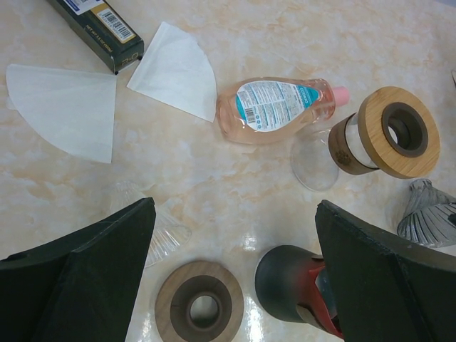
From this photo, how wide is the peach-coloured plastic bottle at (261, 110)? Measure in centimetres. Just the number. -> 8.2
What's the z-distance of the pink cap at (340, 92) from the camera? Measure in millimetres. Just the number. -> 413
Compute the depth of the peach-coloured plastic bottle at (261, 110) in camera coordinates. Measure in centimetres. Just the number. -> 34.8
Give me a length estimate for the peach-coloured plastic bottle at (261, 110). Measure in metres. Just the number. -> 0.169
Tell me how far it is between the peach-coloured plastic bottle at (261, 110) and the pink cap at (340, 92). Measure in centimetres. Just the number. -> 14.7
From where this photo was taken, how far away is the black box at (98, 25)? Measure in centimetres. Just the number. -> 31.6
